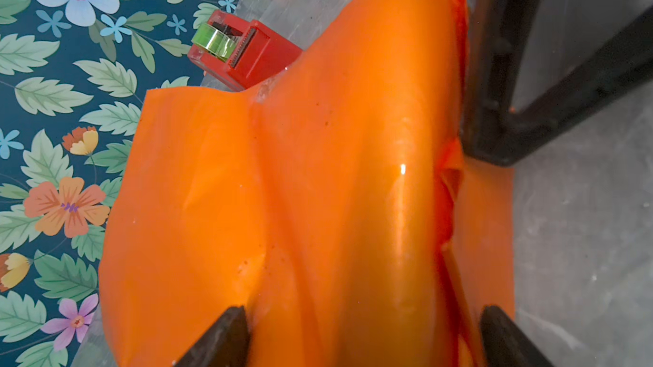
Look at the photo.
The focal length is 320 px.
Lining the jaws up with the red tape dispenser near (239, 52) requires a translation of 9.0 cm to the left and 3.9 cm up.
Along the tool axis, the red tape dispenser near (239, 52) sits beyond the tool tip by 18.0 cm.
